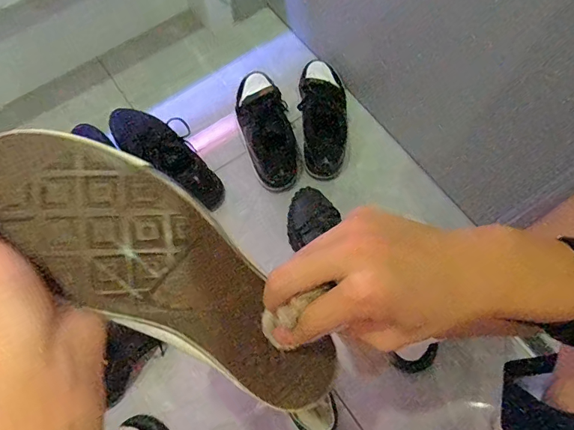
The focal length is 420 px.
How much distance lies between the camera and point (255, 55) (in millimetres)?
1029

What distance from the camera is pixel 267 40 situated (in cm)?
104.7

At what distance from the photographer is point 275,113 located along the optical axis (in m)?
0.878

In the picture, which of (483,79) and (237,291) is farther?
(483,79)

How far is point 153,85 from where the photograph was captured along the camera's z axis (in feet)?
3.398

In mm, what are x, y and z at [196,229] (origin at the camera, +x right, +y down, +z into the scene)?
(-62, 10, 285)

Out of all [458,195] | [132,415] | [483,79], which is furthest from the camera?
[458,195]

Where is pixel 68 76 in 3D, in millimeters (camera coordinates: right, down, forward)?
(-509, -322, 972)

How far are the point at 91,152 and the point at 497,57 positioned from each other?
530 millimetres

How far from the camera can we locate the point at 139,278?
0.275 m

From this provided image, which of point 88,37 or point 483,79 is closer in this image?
point 483,79

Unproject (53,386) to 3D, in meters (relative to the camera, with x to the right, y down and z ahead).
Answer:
(-0.123, 0.090, 0.220)

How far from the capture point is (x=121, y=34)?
3.366 ft

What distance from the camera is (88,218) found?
27.0cm

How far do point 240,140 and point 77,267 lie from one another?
689 millimetres

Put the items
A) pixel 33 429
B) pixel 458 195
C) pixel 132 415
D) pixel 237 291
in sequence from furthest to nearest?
pixel 458 195 → pixel 132 415 → pixel 237 291 → pixel 33 429

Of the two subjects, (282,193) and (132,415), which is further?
(282,193)

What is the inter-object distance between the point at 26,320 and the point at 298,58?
92.9cm

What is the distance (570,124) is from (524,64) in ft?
0.312

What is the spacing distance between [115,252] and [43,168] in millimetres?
71

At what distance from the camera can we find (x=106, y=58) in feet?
3.290

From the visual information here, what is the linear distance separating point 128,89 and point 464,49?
77.1 cm

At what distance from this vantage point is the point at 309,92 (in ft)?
2.939
